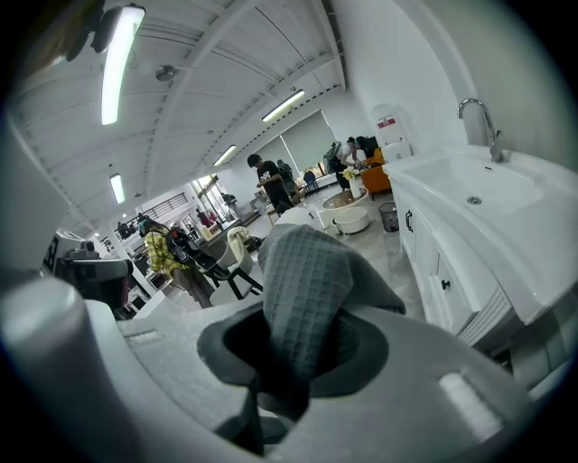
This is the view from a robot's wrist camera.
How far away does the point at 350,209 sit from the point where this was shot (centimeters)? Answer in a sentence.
The point at 350,209 appears at a camera distance of 195 cm.
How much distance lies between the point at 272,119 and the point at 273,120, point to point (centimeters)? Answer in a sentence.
The point at 272,119 and the point at 273,120 are 10 cm apart.
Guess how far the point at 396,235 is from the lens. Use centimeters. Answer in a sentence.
The camera sees the point at 396,235 at a depth of 130 cm.
